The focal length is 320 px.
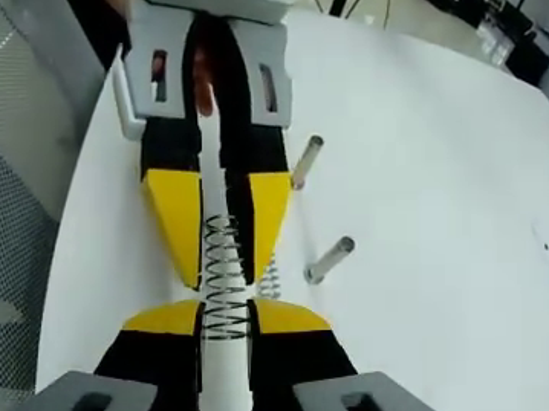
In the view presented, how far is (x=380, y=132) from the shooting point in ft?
1.21

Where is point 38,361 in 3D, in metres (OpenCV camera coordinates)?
(-0.145, 0.111, 0.153)

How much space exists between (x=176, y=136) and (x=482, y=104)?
24.34 inches

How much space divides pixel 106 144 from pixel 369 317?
0.881 feet

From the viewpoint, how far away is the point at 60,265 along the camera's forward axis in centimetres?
19.3

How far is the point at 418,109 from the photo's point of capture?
42.5cm

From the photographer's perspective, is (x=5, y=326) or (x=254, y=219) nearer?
(x=254, y=219)

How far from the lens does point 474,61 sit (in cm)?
64.7

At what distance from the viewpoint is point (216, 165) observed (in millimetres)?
279

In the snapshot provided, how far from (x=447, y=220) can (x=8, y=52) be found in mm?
453

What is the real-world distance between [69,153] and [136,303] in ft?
0.54

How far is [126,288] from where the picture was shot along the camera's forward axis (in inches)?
7.96

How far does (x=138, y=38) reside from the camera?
0.12 metres

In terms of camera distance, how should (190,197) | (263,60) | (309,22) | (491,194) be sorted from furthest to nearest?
1. (309,22)
2. (491,194)
3. (263,60)
4. (190,197)

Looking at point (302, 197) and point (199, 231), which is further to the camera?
point (302, 197)

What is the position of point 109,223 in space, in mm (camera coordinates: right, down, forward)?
(-123, 17, 222)

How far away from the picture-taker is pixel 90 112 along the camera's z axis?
0.961 feet

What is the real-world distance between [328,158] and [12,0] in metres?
0.34

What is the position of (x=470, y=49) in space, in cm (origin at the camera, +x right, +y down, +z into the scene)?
(243.4, -169.1, 302.6)

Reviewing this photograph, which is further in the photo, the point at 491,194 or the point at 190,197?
the point at 491,194

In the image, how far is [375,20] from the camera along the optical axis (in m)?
2.58

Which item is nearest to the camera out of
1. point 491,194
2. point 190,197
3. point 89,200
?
point 190,197

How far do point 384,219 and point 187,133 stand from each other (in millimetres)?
226
